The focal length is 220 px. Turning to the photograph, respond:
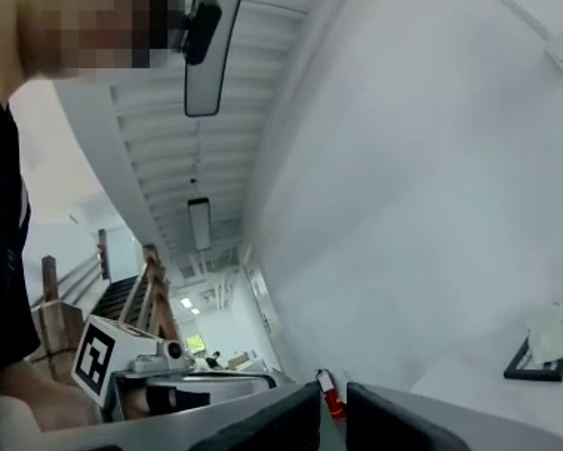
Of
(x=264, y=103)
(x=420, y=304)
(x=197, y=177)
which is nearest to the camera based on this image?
(x=420, y=304)

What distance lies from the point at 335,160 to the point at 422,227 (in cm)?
60.0

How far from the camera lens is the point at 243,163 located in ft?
7.921

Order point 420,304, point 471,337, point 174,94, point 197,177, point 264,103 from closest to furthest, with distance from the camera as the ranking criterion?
1. point 471,337
2. point 420,304
3. point 174,94
4. point 264,103
5. point 197,177

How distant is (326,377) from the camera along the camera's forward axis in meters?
1.486

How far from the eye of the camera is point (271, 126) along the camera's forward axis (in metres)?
1.852

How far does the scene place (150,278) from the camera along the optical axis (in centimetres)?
238.2

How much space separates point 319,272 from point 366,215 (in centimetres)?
63.7

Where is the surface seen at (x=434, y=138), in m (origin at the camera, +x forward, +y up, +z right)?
(0.643, 0.316, 0.489)

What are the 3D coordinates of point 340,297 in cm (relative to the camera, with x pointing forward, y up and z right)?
(130.6, -44.1, 35.6)

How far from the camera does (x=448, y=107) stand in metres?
0.581

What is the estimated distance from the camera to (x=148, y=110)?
4.984 feet

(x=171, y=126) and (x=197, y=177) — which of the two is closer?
(x=171, y=126)

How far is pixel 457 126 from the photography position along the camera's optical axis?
56.4cm

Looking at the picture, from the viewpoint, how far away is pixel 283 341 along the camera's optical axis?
2684mm

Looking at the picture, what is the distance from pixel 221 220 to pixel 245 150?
4.449ft

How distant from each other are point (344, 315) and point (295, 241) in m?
0.708

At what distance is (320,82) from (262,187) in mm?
1213

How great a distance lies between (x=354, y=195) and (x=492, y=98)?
0.693 m

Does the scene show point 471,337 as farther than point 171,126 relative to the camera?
No

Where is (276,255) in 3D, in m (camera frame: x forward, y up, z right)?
(2.260, -0.299, -0.056)

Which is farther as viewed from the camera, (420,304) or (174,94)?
(174,94)

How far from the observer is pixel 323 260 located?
55.92 inches
